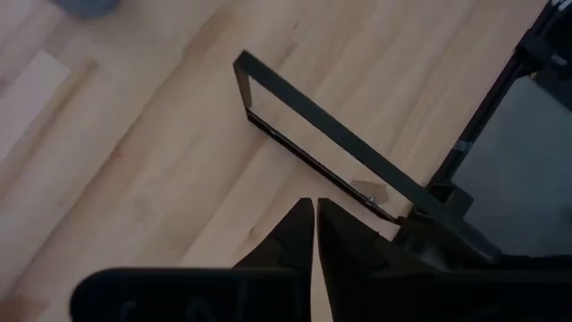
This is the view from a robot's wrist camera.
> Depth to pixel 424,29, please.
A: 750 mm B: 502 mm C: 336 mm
C
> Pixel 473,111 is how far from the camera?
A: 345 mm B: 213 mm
A
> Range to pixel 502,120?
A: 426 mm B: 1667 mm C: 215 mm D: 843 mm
A
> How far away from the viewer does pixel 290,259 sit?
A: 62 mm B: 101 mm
A
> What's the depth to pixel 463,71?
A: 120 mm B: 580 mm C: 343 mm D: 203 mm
C
